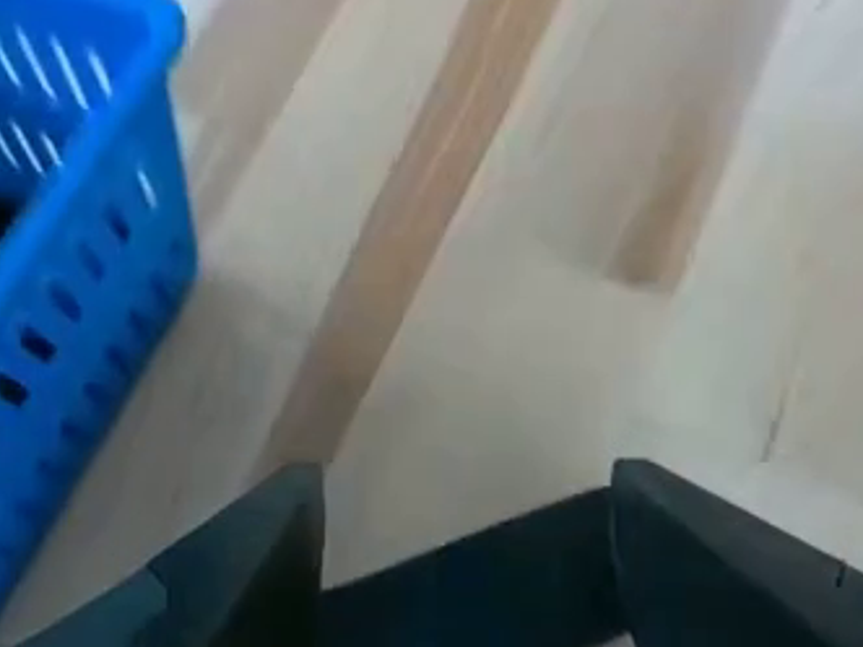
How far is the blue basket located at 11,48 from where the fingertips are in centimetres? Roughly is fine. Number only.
10
